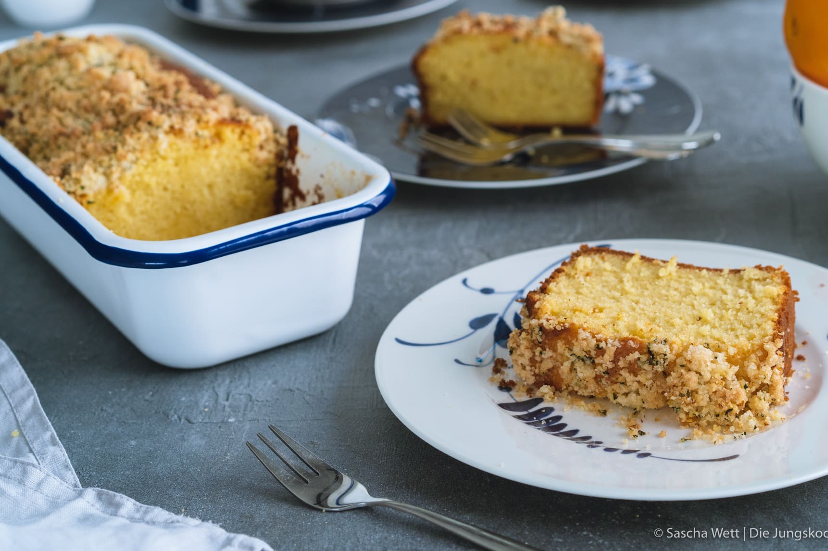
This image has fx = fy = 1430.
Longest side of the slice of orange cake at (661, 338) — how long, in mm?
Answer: 102 mm.
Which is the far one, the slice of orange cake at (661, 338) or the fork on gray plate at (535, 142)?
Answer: The fork on gray plate.
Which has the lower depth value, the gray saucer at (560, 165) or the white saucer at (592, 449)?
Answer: The white saucer.
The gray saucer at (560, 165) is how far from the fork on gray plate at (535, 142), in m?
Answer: 0.027 m.
